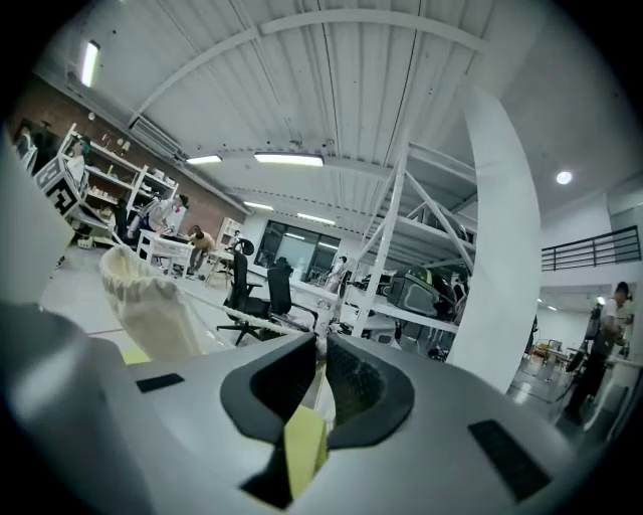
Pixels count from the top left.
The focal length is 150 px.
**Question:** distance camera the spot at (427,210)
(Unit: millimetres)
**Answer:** about 734mm

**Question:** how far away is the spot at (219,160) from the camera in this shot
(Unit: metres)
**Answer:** about 2.388m

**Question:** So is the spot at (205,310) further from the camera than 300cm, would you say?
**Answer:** nope

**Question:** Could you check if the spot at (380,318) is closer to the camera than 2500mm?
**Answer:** yep

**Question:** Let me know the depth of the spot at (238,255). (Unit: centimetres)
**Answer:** about 136.8cm

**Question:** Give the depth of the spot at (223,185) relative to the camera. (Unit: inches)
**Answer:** about 172.9in

